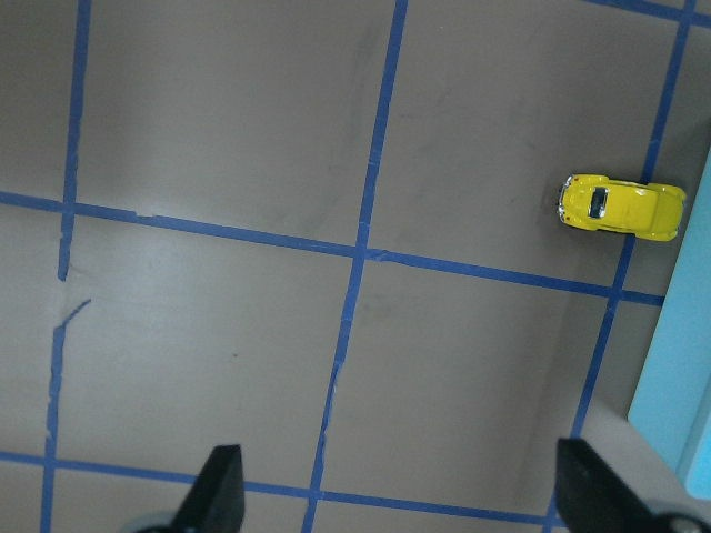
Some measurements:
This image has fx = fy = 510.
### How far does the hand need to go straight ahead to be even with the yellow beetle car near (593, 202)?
276 millimetres

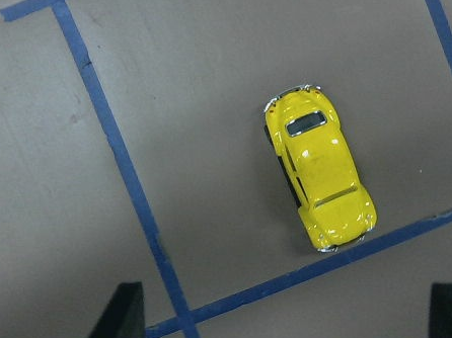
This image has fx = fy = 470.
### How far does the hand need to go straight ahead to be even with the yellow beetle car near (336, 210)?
135 millimetres

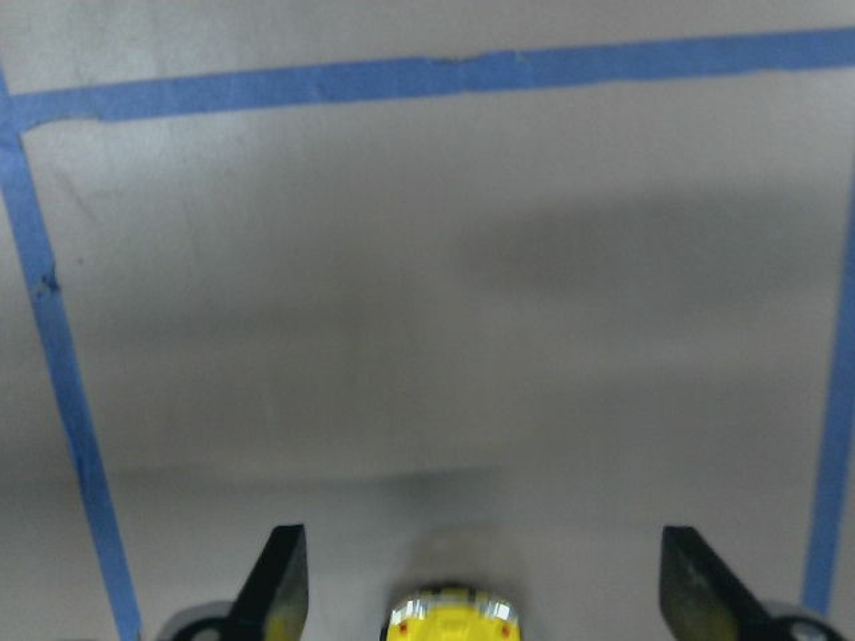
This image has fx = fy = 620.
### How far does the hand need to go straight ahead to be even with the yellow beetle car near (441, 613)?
47 millimetres

